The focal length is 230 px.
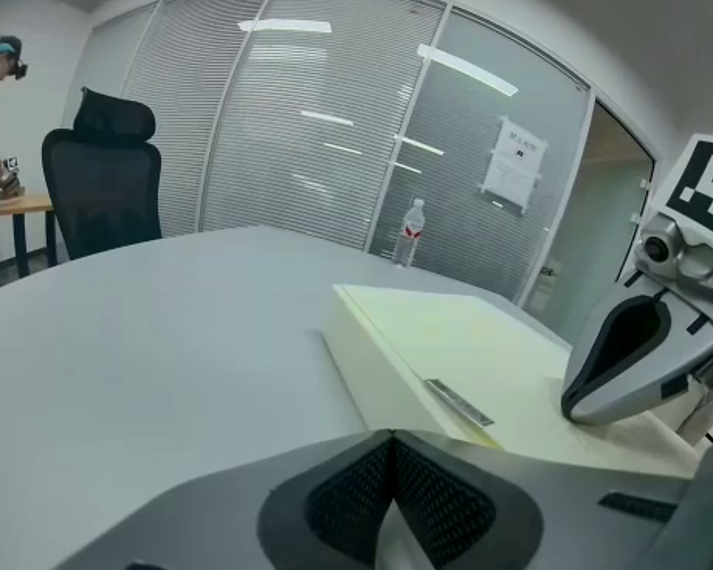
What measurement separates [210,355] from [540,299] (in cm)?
261.7

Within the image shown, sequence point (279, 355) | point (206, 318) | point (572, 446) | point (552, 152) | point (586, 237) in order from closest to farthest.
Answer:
point (572, 446)
point (279, 355)
point (206, 318)
point (552, 152)
point (586, 237)

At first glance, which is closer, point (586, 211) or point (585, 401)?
point (585, 401)

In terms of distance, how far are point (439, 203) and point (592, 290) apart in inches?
62.50

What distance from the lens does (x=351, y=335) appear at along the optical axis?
6.87 inches

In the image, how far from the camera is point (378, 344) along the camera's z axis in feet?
0.476

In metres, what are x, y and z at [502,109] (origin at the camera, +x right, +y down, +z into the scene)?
(0.788, -1.056, 1.041)

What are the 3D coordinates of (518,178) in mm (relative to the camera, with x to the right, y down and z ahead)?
(918, -659, 1131)

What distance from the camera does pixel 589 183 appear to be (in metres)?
1.406

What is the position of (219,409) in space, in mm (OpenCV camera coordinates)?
(-89, 75, 127)

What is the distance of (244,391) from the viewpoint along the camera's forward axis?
148 millimetres

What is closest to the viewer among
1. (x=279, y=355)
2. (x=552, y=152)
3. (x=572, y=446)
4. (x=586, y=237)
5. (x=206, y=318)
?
(x=572, y=446)

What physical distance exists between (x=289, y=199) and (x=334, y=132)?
1.423ft

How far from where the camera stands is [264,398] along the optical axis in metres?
0.146

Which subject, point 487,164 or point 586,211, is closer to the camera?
point 487,164

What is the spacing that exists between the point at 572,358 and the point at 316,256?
0.552 metres

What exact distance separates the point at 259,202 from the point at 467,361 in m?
1.433

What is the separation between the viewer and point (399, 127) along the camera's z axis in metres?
1.142

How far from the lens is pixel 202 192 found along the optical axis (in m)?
1.295

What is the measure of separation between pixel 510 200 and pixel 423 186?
530mm

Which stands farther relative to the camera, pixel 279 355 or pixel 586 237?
pixel 586 237

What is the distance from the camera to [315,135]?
119.5 cm

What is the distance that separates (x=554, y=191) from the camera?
1.116 meters
